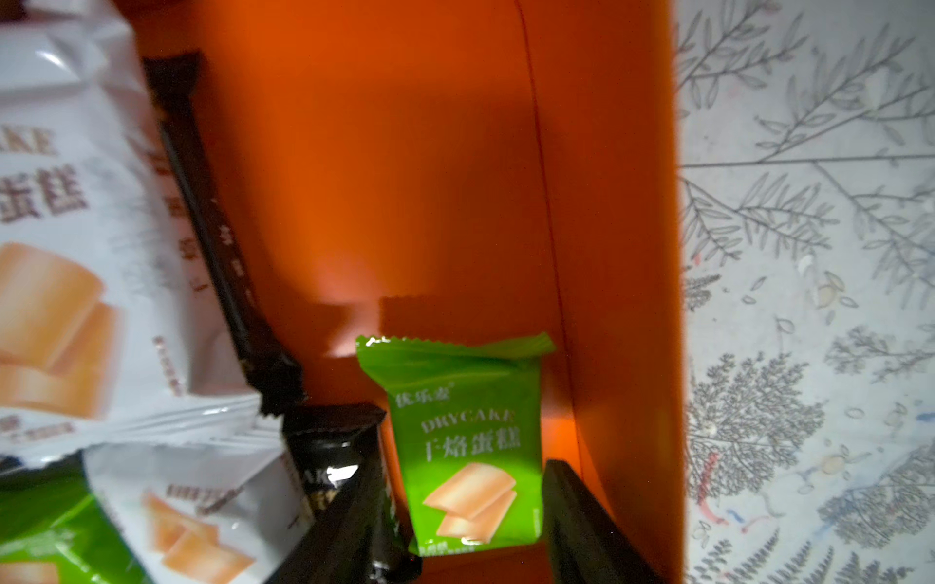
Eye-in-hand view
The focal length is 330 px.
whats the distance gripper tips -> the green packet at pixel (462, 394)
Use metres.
0.025 metres
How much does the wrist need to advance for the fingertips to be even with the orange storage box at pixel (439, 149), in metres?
0.030 metres
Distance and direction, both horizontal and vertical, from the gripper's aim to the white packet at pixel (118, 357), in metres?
0.070 metres to the left / 0.047 metres up
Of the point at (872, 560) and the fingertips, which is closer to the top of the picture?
the fingertips
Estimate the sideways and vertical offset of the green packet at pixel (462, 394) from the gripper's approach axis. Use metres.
0.001 metres to the left / 0.024 metres up
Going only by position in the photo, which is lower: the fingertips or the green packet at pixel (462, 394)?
the fingertips
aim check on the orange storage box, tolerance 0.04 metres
no
